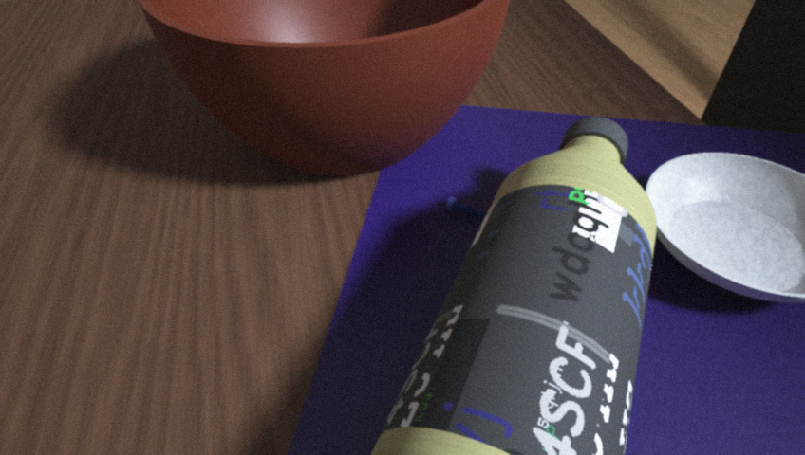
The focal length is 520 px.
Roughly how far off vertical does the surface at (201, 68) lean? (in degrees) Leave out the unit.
9
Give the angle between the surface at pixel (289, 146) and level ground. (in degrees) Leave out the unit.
63
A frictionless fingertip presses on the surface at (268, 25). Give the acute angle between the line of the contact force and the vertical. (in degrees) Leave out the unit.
63
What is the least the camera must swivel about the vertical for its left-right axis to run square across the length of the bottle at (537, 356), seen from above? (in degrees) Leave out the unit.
25
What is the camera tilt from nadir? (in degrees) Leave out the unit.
45
